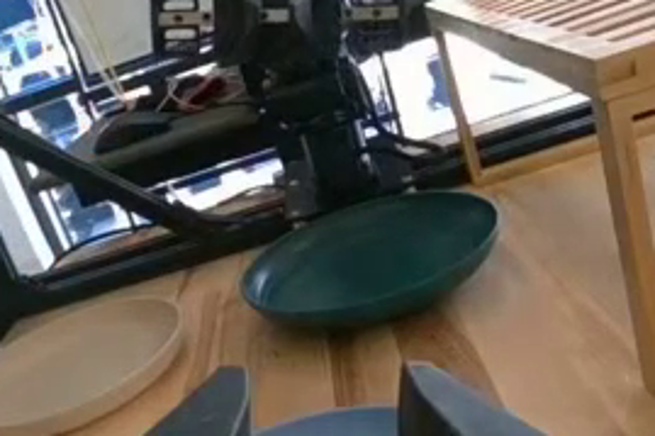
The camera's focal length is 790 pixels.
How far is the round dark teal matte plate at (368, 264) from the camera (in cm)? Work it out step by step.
Physical size ≈ 19.1 cm
Opposite edges: (246, 301), (498, 225)
Size in the image = √((498 − 246)² + (301 − 225)²) = 263 px
Distance = focal length × physical size / size in the image = 790 × 19.1 / 263 = 57.4 cm
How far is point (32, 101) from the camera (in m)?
3.613
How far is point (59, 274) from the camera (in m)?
0.842
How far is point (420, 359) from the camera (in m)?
0.479
